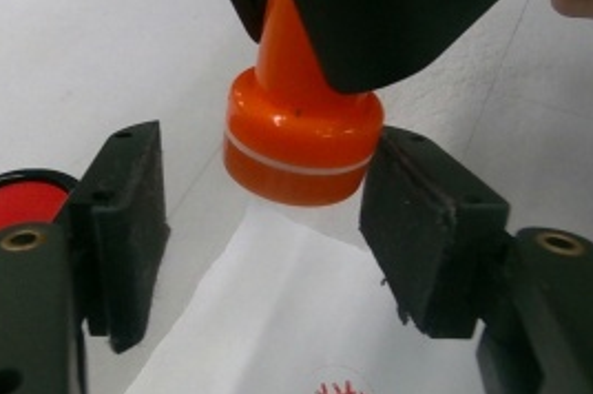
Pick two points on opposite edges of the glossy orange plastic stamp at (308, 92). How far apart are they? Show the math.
Actual span ≈ 2.4 cm
Endpoints: (247, 71), (383, 118)
Span in pixels = √((383 − 247)² + (118 − 71)²) = 144 px
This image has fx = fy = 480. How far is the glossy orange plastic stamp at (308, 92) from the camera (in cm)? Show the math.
Depth = focal length × actual span / span in pixels = 480 × 2.4 / 144 = 8.0 cm
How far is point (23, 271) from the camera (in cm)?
6.8
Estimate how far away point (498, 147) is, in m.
0.196
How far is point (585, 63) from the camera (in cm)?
21.8
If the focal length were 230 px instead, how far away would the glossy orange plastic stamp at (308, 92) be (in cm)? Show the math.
Depth = focal length × actual span / span in pixels = 230 × 2.4 / 144 = 3.8 cm
